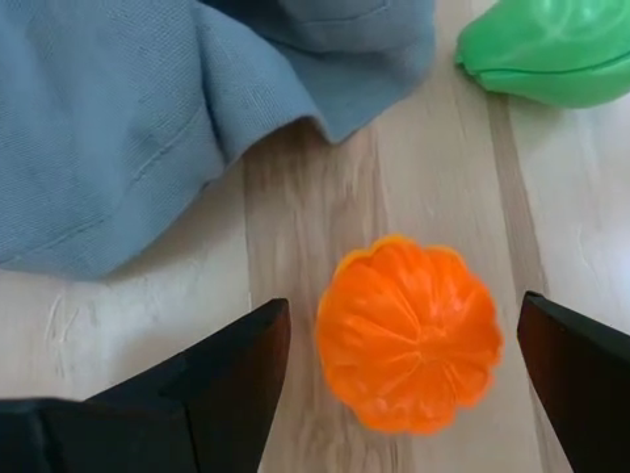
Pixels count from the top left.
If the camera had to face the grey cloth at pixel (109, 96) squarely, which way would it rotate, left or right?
Left.
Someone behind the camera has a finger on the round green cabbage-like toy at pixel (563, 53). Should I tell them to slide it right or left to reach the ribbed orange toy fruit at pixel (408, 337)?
Left.
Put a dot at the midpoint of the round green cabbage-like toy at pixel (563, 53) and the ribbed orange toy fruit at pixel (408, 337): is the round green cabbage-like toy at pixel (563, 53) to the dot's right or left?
Right.
